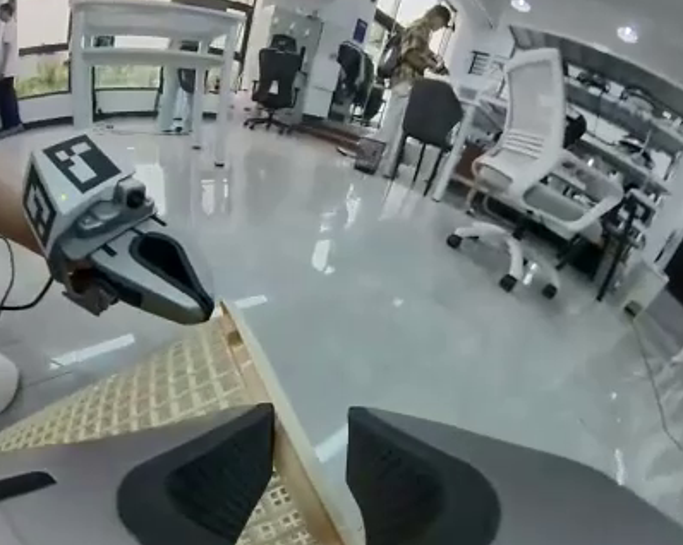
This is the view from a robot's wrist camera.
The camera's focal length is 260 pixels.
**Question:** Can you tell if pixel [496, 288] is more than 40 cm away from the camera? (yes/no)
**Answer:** yes

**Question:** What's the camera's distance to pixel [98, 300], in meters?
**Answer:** approximately 0.180 m

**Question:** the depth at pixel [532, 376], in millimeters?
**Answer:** approximately 560 mm

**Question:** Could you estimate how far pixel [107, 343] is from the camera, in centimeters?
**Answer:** approximately 32.9 cm

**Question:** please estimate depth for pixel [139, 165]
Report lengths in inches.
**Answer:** approximately 43.9 in

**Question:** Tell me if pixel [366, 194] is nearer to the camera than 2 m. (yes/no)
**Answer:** yes

